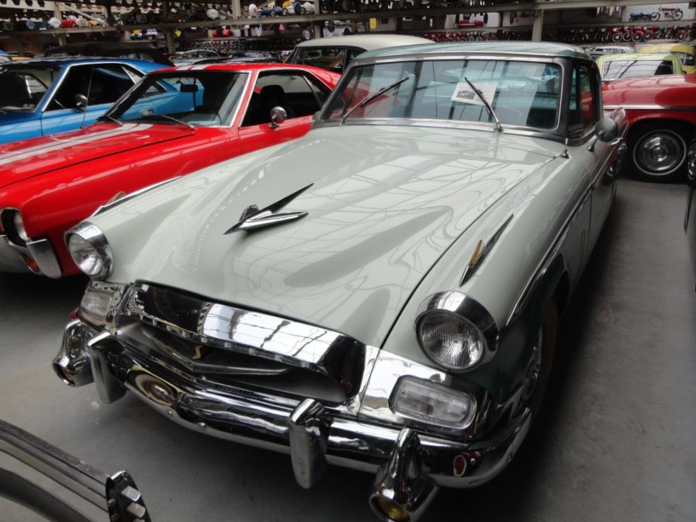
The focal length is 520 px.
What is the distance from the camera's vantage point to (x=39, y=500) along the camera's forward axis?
41.2 inches

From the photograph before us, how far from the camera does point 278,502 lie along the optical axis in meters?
1.84

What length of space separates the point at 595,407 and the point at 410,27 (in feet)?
52.5

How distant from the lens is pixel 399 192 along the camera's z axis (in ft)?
6.88

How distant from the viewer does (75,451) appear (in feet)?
6.92

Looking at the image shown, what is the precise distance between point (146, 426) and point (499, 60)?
7.92 ft

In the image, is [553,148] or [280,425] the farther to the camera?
[553,148]

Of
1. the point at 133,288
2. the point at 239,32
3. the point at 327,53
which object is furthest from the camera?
the point at 239,32

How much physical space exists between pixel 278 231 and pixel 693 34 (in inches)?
643

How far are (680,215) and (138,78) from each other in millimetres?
5385

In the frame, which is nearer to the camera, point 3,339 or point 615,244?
point 3,339

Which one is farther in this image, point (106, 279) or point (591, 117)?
point (591, 117)

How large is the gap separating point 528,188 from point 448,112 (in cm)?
88

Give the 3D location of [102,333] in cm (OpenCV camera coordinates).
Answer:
(-89, 26, 191)

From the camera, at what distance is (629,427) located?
2.12 m

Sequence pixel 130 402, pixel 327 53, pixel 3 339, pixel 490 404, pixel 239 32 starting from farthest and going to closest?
pixel 239 32 > pixel 327 53 > pixel 3 339 > pixel 130 402 > pixel 490 404

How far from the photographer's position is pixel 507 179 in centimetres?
215

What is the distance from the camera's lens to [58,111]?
15.6 ft

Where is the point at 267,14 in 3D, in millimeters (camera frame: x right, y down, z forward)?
(-2692, -8251, 17453)

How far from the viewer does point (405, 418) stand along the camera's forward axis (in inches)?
57.1

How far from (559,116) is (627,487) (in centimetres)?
166

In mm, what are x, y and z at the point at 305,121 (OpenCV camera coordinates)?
(-351, -1157, 4334)

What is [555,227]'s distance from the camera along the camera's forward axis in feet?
6.34
